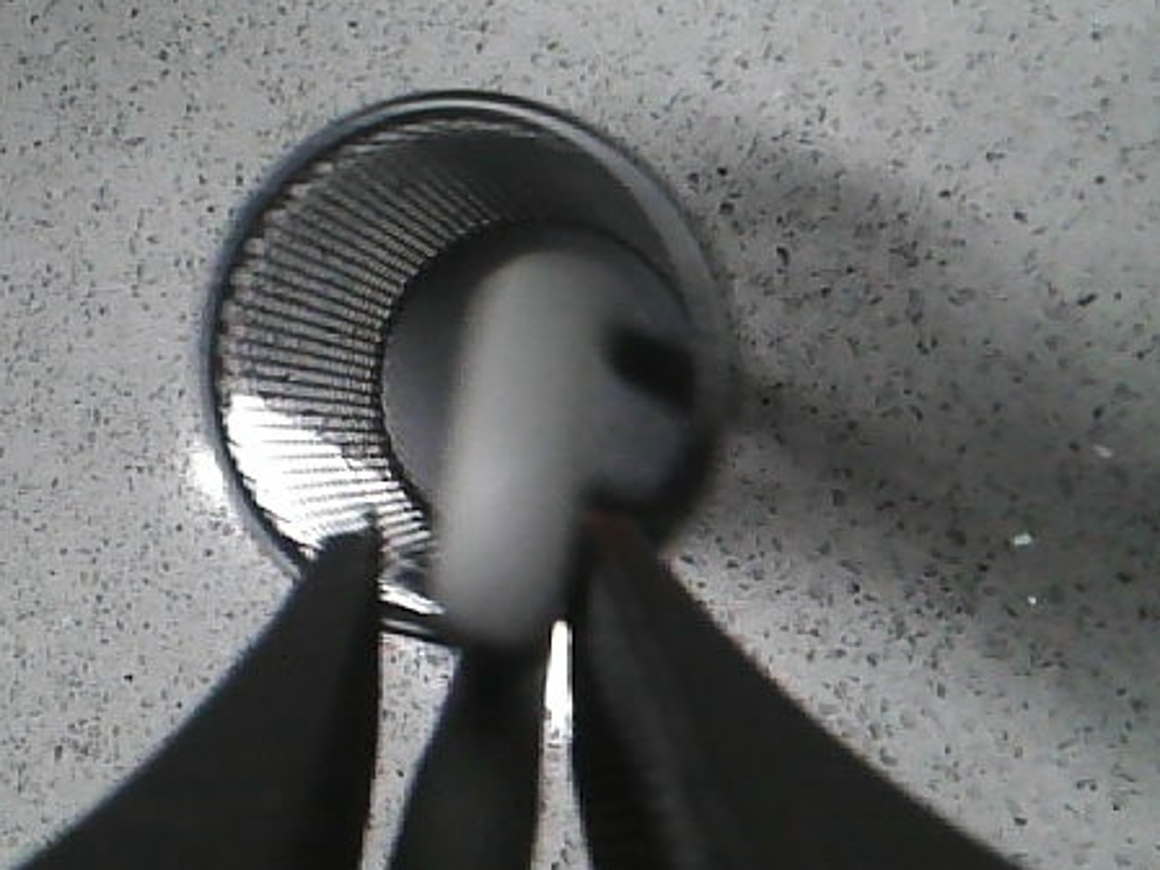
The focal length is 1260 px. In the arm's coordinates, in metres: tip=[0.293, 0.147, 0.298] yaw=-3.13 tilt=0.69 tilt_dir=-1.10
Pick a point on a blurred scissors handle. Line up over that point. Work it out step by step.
Blurred scissors handle: at (524, 431)
Going straight down, the gripper lands at: (485, 620)
Offset right in the picture ≈ 0.005 m
Offset up in the picture ≈ 0.017 m
Picture right, in the arm's axes = (cos(yaw), sin(yaw)) = (cos(-3.13), sin(-3.13)) = (-1.000, -0.012)
Picture up, in the arm's axes = (-sin(yaw), cos(yaw)) = (0.012, -1.000)
Move = offset right * picture right + offset up * picture up = 0.005 * (-1.000, -0.012) + 0.017 * (0.012, -1.000) = (-0.005, -0.017) m
Goal = tip + move = (0.293, 0.147) + (-0.005, -0.017) = (0.288, 0.130) m
Distance to move = sqrt((-0.005)^2 + (-0.017)^2) = 0.018 m
Lined up before moving (within 0.02 m)? 0.018 < 0.02, so yes
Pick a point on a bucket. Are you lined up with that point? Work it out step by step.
Bucket: at (314, 356)
Going straight down, the gripper lands at: (485, 620)
Offset right in the picture ≈ -0.077 m
Offset up in the picture ≈ 0.051 m
Picture right, in the arm's axes = (cos(yaw), sin(yaw)) = (cos(-3.13), sin(-3.13)) = (-1.000, -0.012)
Picture up, in the arm's axes = (-sin(yaw), cos(yaw)) = (0.012, -1.000)
Move = offset right * picture right + offset up * picture up = -0.077 * (-1.000, -0.012) + 0.051 * (0.012, -1.000) = (0.078, -0.050) m
Goal = tip + move = (0.293, 0.147) + (0.078, -0.050) = (0.371, 0.097) m
Distance to move = sqrt(0.078^2 + (-0.050)^2) = 0.093 m
Lined up (within 0.02 m)? 0.093 >= 0.02, so no
